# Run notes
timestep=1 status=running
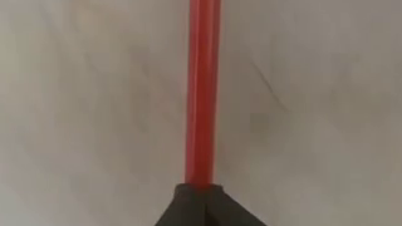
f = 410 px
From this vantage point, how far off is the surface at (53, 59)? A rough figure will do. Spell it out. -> twelve centimetres
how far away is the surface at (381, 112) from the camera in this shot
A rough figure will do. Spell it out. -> twelve centimetres
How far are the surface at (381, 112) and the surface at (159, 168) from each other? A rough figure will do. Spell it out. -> seven centimetres
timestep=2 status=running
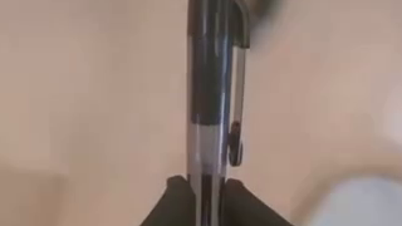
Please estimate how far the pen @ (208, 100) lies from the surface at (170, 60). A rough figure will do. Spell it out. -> eight centimetres
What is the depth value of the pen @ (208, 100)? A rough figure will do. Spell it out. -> nine centimetres
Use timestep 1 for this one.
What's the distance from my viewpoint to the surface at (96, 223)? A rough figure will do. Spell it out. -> thirteen centimetres
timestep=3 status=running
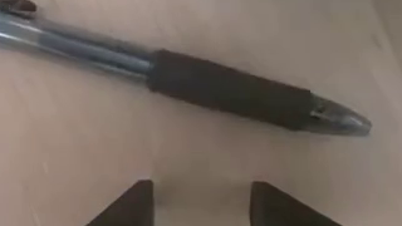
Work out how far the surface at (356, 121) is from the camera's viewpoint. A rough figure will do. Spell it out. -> ten centimetres
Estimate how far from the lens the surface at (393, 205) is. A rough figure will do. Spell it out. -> eleven centimetres
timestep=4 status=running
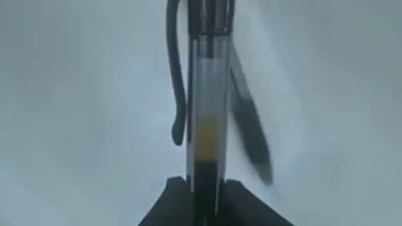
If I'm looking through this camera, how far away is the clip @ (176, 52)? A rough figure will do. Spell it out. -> eighteen centimetres
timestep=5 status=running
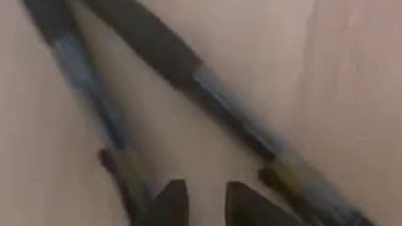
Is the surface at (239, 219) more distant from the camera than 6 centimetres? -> yep
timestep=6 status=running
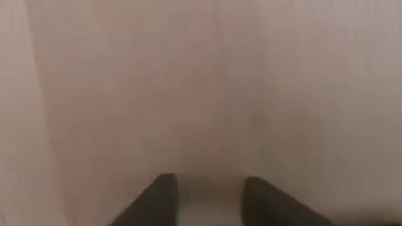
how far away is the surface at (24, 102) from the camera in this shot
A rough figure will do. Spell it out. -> ten centimetres
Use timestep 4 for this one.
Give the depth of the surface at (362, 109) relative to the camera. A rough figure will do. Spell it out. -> twenty-four centimetres
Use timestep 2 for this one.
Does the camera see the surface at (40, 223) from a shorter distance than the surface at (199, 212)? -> nope
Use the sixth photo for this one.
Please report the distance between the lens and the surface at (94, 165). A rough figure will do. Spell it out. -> ten centimetres
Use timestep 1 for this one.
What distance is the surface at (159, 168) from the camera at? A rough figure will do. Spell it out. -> twelve centimetres
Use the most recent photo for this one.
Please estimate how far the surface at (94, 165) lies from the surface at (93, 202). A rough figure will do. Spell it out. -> one centimetre
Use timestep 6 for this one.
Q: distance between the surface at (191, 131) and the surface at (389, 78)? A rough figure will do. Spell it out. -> five centimetres
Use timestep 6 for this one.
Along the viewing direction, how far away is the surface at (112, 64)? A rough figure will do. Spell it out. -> ten centimetres
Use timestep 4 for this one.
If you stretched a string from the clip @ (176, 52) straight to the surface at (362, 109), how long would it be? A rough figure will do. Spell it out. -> twelve centimetres
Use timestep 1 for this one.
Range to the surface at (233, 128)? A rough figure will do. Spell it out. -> twelve centimetres
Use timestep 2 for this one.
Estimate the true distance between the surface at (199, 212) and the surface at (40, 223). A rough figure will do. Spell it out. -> thirteen centimetres
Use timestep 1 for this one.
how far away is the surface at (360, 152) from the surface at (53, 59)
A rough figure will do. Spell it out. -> nine centimetres
